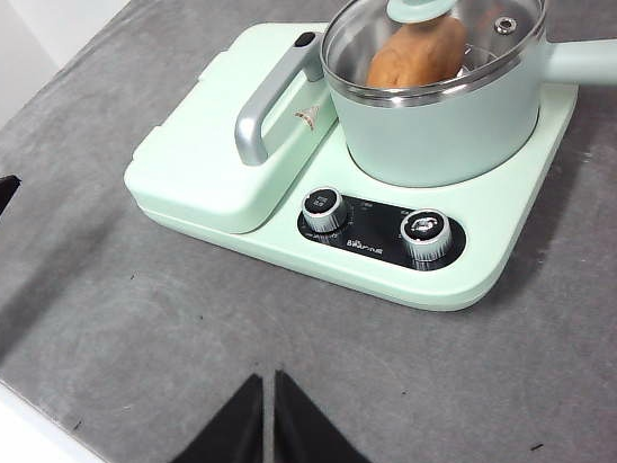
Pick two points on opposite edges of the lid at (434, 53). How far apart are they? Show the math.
Real span ≈ 13.9 cm
Endpoints: (321, 53), (519, 53)
Span in the image = 519 − 321 = 198 px
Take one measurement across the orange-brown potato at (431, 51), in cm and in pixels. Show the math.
Real span ≈ 6.7 cm
Endpoints: (371, 66), (465, 43)
Span in the image = √((465 − 371)² + (66 − 43)²) = 97 px
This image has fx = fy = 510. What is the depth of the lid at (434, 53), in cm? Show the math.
Distance from the camera = focal length × real span / span in the image = 510 × 13.9 / 198 = 35.8 cm
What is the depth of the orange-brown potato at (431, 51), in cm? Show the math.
Distance from the camera = focal length × real span / span in the image = 510 × 6.7 / 97 = 35.2 cm
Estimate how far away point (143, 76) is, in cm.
78.8
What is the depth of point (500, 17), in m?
0.353
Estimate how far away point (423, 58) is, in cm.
36.0
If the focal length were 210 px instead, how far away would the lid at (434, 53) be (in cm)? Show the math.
Distance from the camera = focal length × real span / span in the image = 210 × 13.9 / 198 = 14.7 cm
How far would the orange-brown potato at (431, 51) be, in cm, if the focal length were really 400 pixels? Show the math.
Distance from the camera = focal length × real span / span in the image = 400 × 6.7 / 97 = 27.6 cm
